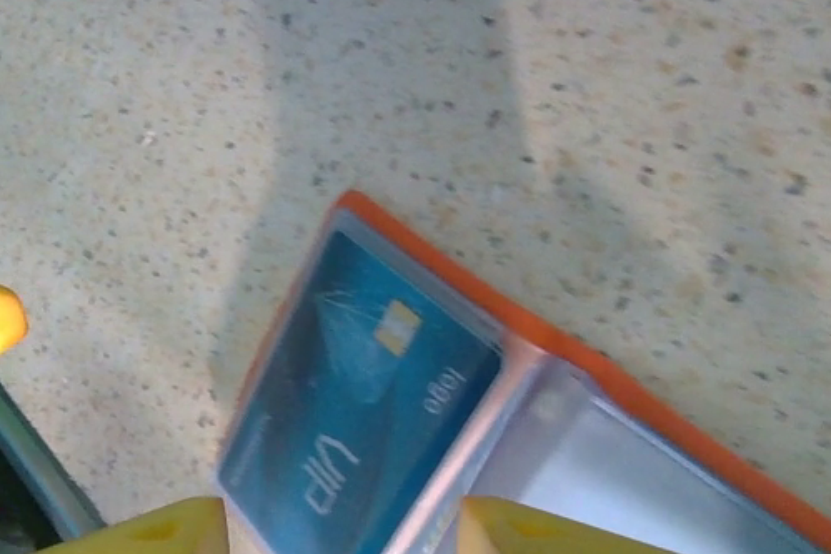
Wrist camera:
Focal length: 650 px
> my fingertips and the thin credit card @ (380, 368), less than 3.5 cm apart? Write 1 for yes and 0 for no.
0
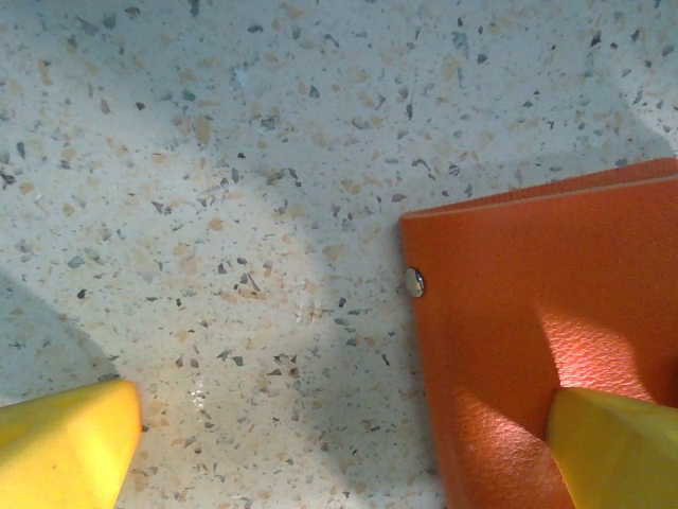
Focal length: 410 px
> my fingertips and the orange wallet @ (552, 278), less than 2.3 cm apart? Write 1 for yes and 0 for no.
0
